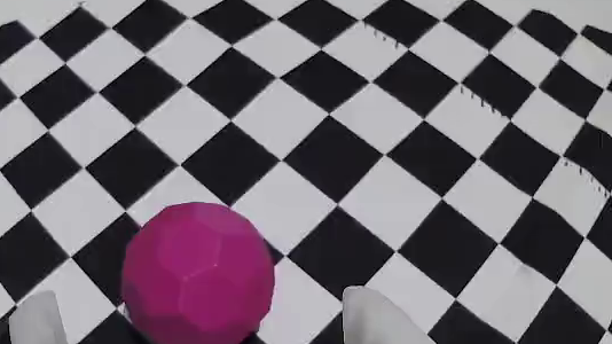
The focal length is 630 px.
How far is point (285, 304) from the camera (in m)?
0.153
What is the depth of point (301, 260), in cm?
15.9
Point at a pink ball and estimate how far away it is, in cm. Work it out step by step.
Pixel: (197, 266)
Edge pixels: (123, 278), (273, 278)
Span in the image = 273 - 123 = 150 px
True span: about 3.2 cm
Distance from the camera = focal length * true span / span in the image = 630 * 3.2 / 150 = 13.4 cm
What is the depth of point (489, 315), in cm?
15.0
